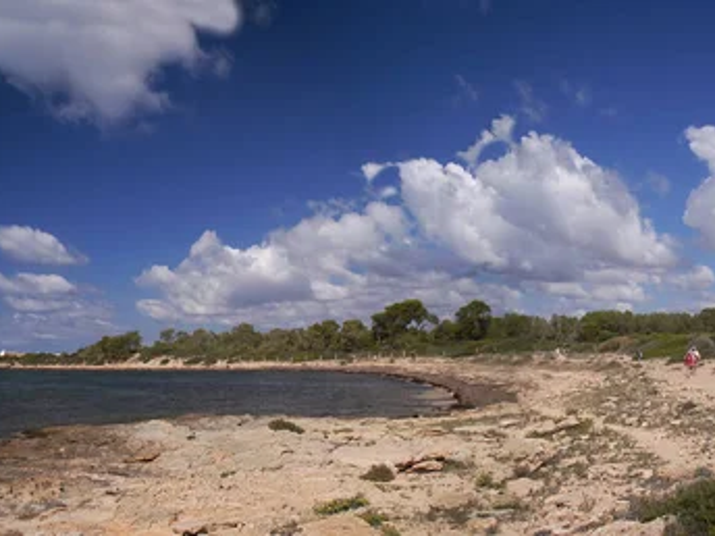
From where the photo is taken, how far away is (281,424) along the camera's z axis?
26.2m

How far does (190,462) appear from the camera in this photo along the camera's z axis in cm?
1951

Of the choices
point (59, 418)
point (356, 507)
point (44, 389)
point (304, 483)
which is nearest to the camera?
point (356, 507)

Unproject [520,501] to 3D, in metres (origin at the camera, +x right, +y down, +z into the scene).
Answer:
(3.36, 4.80, 12.50)

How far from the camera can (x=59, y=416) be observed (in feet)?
121

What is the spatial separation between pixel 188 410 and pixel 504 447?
27147mm

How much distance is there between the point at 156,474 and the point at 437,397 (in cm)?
3564

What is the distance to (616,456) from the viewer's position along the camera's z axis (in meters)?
14.8

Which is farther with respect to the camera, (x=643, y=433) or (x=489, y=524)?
(x=643, y=433)

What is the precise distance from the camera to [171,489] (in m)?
15.9

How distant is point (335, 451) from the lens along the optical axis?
66.7 ft

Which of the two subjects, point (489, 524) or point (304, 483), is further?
point (304, 483)

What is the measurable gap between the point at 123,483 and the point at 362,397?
36.4 meters

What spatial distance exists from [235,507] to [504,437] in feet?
37.4

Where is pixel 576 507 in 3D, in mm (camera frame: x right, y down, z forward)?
(3986, 4360, 10977)

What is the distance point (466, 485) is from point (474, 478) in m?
0.55

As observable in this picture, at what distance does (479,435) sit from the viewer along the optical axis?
23.0 meters

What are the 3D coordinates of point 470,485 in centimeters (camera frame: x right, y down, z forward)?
(279, 531, 1501)

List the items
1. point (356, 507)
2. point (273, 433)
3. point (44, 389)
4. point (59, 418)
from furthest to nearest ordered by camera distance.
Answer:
1. point (44, 389)
2. point (59, 418)
3. point (273, 433)
4. point (356, 507)

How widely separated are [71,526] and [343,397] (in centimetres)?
3992

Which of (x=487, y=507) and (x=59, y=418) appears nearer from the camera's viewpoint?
(x=487, y=507)

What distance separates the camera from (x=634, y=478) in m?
12.2

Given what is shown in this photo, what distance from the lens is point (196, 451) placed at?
2100 centimetres
